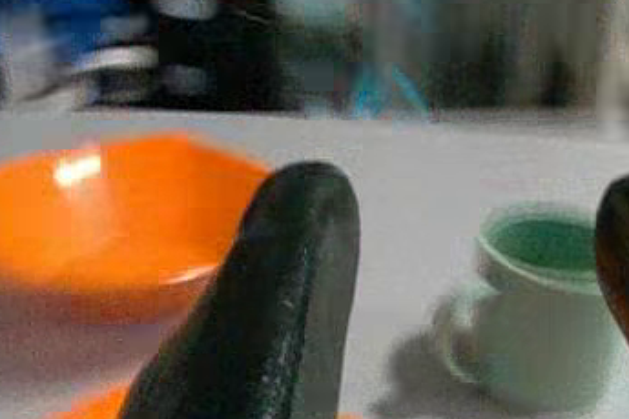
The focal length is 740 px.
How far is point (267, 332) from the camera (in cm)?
6.2
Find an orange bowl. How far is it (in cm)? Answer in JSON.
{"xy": [115, 230], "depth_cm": 46.5}
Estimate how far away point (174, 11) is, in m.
0.991
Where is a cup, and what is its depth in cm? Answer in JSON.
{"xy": [524, 332], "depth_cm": 34.3}
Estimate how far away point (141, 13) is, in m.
0.973
